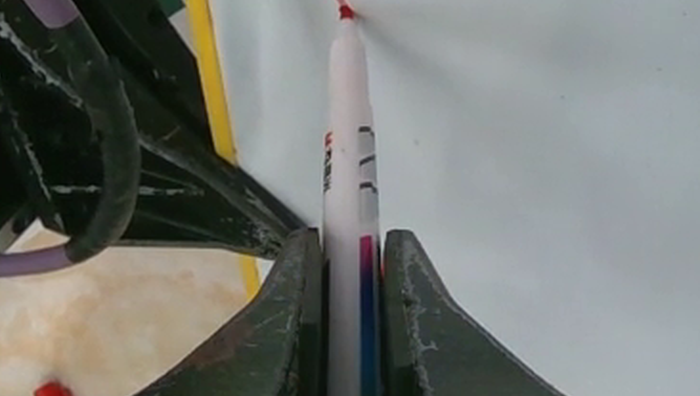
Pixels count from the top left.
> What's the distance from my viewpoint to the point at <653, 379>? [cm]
It's about 23.3 cm away.
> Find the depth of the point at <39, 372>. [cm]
The depth is 42.3 cm.
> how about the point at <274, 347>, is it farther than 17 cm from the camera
nope
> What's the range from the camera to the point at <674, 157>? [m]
About 0.184 m from the camera.
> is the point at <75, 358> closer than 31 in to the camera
yep
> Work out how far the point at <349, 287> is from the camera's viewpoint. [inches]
About 4.6 in from the camera.
